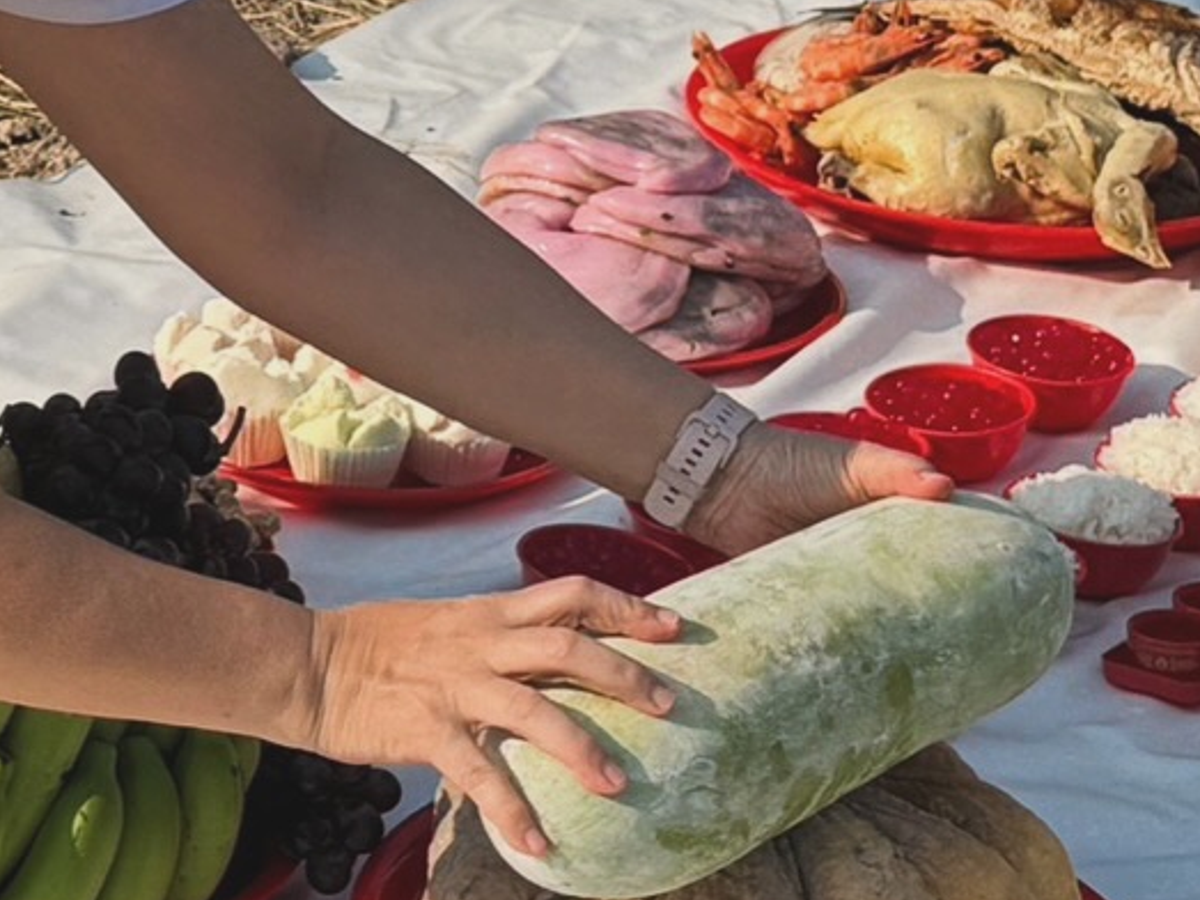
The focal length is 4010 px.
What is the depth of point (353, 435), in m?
3.02
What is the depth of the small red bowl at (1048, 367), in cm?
313.1
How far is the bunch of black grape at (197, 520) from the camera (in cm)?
253.3
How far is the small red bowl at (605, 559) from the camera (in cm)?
281.6
